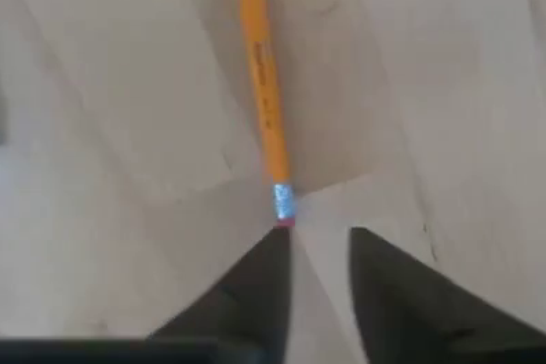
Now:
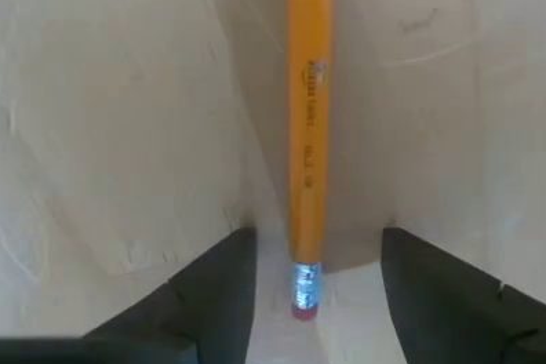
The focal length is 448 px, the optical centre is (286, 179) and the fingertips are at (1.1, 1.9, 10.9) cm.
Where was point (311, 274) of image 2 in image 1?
[283, 191]
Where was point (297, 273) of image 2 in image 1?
[275, 192]
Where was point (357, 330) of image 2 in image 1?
[328, 237]
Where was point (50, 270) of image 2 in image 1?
[120, 207]
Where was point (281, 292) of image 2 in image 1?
[269, 210]
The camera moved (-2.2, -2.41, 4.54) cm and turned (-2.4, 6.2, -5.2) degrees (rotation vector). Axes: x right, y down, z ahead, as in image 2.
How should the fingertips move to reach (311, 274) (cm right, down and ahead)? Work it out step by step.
In image 1: (283, 191)
Lens distortion: small
With the camera's turn undone = (283, 191) rotated by (2.4, -6.2, 5.2) degrees = (234, 170)
Parallax in y = 170 - 274 = -104 px
Pixels from centre = 170 - 179 = -9 px
Depth = (focal length * move down - pixels from centre * move ahead) / parallax = (448 * (-2.41) - (-9) * 4.54) / (-104) = (-1079.68 - (-40.86)) / (-104) = -1038.82 / (-104) = 10.0 cm
Right of the camera = (x - centre x) * depth / focal length = (311 - 286) * 10.0 / 448 = 0.6 cm
Down from the camera = (y - centre y) * depth / focal length = (274 - 179) * 10.0 / 448 = 2.1 cm
Offset = (right, down, depth) - fingertips = (0.6, 2.1, 10.0) - (1.1, 1.9, 10.9) = (-0.5, 0.2, -0.9) cm
Between the fingers? yes
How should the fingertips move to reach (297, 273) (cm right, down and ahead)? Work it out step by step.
In image 1: (275, 192)
Lens distortion: small
With the camera's turn undone = (275, 192) rotated by (2.4, -6.2, 5.2) degrees = (226, 170)
Parallax in y = 170 - 273 = -103 px
Pixels from centre = 170 - 179 = -9 px
Depth = (focal length * move down - pixels from centre * move ahead) / parallax = (448 * (-2.41) - (-9) * 4.54) / (-103) = (-1079.68 - (-40.86)) / (-103) = -1038.82 / (-103) = 10.1 cm
Right of the camera = (x - centre x) * depth / focal length = (297 - 286) * 10.1 / 448 = 0.2 cm
Down from the camera = (y - centre y) * depth / focal length = (273 - 179) * 10.1 / 448 = 2.1 cm
Offset = (right, down, depth) - fingertips = (0.2, 2.1, 10.1) - (1.1, 1.9, 10.9) = (-0.9, 0.2, -0.8) cm
Between the fingers? yes
